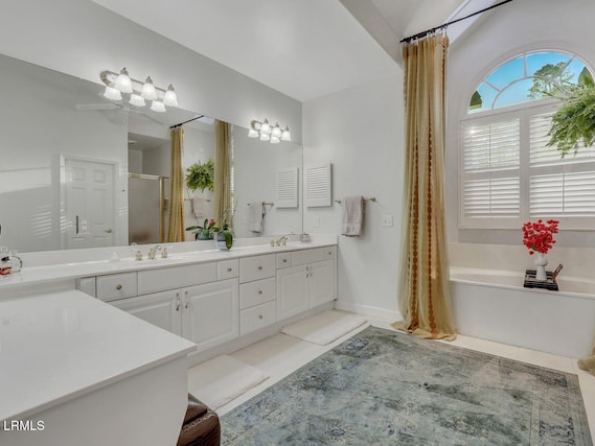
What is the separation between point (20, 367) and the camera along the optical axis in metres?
0.68

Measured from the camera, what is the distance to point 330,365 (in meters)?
2.31

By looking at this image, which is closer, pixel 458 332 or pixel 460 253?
pixel 458 332

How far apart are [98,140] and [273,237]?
1.97 m

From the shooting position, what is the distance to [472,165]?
358 centimetres

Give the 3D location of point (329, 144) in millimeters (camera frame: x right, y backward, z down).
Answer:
(385, -3713, -935)

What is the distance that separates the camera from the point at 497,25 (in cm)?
345

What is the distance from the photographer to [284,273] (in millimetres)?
2966

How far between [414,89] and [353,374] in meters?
2.58

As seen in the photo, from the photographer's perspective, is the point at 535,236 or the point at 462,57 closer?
the point at 535,236

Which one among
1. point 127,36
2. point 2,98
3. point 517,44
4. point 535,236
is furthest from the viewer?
point 517,44

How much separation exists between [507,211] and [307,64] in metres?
2.63

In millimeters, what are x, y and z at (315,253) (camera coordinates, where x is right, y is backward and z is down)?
(189, -3341, 327)

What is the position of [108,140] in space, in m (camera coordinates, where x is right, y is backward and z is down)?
(-1.35, -2.21, -0.59)

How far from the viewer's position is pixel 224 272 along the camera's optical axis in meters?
2.40

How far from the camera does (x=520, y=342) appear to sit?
2608 millimetres

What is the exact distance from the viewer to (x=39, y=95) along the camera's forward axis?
1910mm

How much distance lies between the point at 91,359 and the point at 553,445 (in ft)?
6.66

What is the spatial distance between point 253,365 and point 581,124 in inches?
124

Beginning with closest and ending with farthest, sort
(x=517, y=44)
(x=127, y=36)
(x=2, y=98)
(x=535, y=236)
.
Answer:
(x=2, y=98) → (x=127, y=36) → (x=535, y=236) → (x=517, y=44)

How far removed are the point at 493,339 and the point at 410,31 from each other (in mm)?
2954

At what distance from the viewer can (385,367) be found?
227cm

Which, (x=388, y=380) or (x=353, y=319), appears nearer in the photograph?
(x=388, y=380)
